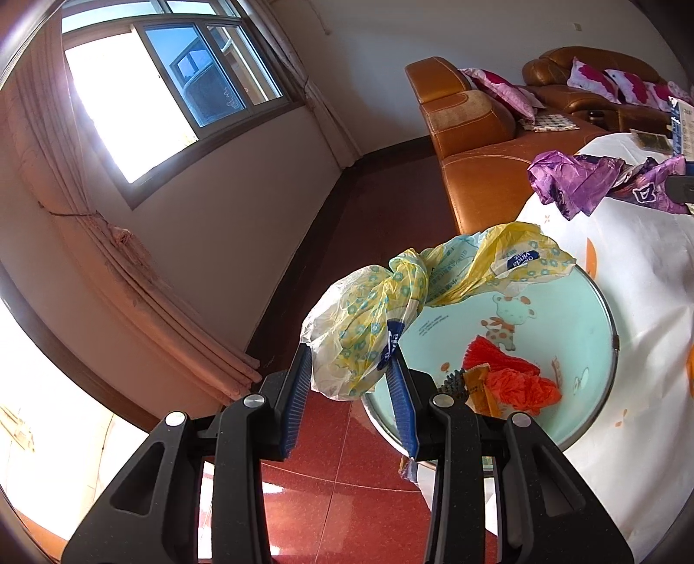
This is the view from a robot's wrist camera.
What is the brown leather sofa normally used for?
It is normally used for sitting and relaxing on.
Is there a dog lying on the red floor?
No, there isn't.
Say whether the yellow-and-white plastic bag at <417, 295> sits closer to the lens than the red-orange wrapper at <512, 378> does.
Yes
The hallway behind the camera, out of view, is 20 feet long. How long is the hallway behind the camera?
The hallway behind the camera is 20 feet long.
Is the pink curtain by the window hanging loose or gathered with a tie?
The pink curtain is gathered with a tie.
